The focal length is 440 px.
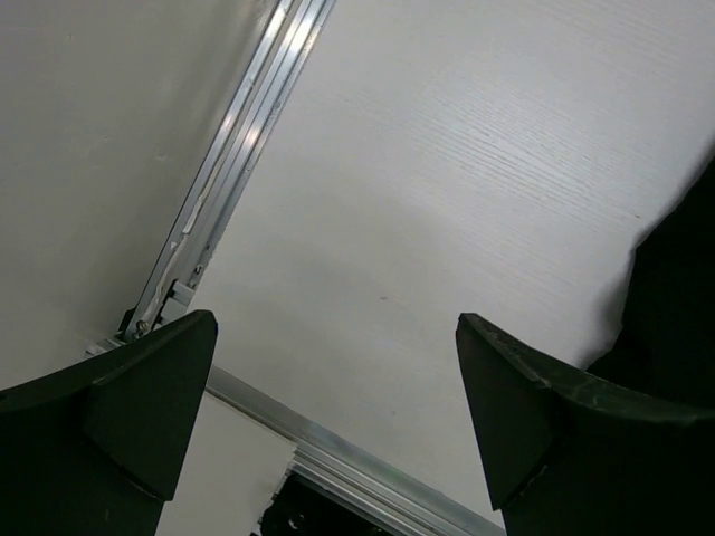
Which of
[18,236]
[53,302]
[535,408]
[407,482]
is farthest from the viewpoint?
[407,482]

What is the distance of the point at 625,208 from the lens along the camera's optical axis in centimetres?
35.4

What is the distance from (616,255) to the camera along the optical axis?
0.358 metres

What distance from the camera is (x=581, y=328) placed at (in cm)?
36.8

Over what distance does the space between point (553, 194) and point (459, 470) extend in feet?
0.836

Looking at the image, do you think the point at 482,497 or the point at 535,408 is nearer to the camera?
the point at 535,408

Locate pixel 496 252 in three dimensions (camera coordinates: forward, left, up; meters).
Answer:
(0.370, -0.125, 0.016)

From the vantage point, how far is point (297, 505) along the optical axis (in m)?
0.409

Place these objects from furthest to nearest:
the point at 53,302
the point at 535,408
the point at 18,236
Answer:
the point at 53,302 > the point at 18,236 > the point at 535,408

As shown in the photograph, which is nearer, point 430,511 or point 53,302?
point 53,302

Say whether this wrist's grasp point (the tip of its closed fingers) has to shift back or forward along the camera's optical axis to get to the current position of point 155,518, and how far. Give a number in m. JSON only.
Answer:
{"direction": "back", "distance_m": 0.040}

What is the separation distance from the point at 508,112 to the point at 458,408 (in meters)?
0.256

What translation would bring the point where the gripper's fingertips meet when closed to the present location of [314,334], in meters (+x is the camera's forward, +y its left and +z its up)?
(0.248, 0.026, -0.040)

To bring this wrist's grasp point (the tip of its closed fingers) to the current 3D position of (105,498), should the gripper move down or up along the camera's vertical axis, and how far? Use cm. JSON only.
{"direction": "down", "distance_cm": 2.8}

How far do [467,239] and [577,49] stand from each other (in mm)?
172

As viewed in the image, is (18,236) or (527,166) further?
(527,166)

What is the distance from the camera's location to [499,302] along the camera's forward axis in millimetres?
374

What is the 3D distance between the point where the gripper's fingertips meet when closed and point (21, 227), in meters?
0.239

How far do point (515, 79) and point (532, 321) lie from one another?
200 millimetres

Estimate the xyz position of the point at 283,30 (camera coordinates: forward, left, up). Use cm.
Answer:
(38.1, 5.8, 21.2)

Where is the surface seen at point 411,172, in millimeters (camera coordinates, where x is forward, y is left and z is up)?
(372, -53, 85)

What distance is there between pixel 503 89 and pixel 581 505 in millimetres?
352

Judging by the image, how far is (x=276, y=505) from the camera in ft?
1.350

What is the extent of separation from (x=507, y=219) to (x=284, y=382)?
245 millimetres

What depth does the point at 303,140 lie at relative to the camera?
15.01 inches

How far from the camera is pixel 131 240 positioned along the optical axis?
15.43 inches

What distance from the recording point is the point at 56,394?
0.254 ft
